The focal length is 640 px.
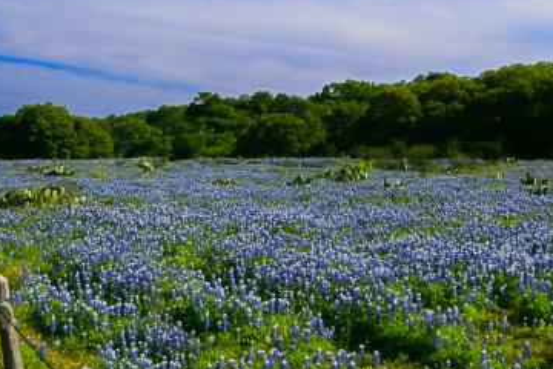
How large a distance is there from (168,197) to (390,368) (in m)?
13.3

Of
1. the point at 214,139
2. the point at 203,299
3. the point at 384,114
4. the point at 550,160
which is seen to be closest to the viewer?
the point at 203,299

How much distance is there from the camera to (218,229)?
12.6 meters

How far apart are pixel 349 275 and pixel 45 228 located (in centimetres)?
742

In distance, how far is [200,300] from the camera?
25.7 ft

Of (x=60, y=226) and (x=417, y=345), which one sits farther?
(x=60, y=226)

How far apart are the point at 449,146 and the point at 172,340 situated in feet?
148

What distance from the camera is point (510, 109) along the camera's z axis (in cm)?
5395

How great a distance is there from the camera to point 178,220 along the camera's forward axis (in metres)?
13.6

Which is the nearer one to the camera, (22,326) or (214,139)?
(22,326)

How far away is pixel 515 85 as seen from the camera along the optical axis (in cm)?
5430

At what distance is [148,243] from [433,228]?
5.43 meters

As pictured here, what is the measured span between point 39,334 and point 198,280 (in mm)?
2034

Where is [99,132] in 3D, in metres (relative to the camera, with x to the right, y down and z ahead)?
(-22.11, -6.44, 82.11)

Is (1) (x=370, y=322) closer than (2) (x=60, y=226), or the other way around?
(1) (x=370, y=322)

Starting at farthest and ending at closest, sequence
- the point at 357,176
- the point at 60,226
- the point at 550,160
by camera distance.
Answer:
the point at 550,160
the point at 357,176
the point at 60,226

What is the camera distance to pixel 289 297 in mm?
8211

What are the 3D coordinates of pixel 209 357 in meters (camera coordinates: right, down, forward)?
(-0.67, 1.76, 6.55)

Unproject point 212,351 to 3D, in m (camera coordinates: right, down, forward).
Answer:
(-0.66, 1.74, 6.72)

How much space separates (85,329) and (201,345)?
1.61m

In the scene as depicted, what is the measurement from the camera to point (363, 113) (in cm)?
7133

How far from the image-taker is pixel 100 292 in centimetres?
860

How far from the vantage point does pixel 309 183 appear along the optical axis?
77.5 feet
